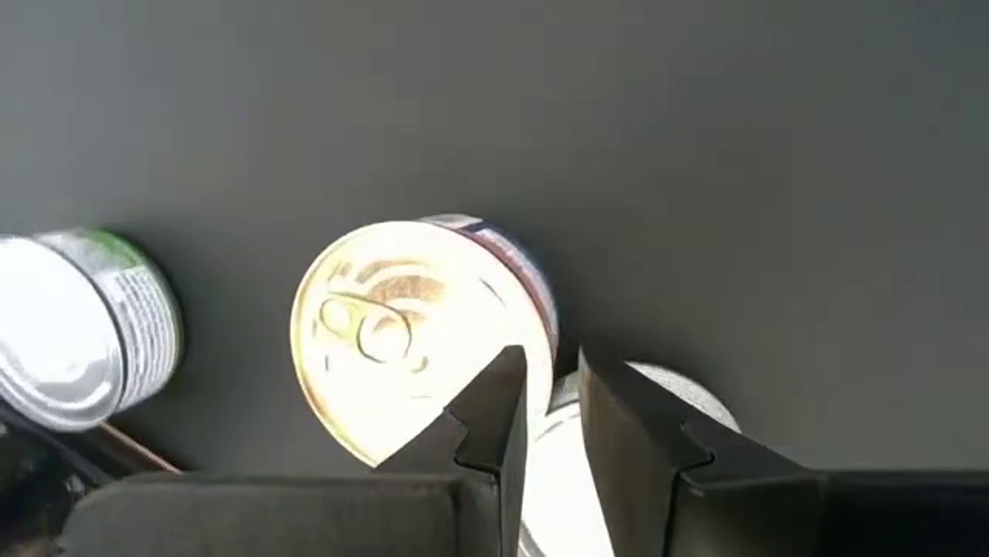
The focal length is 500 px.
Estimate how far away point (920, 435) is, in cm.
16.5
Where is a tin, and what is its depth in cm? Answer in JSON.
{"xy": [90, 330], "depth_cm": 20.3}
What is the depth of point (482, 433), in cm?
6.6
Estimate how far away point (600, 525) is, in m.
0.166
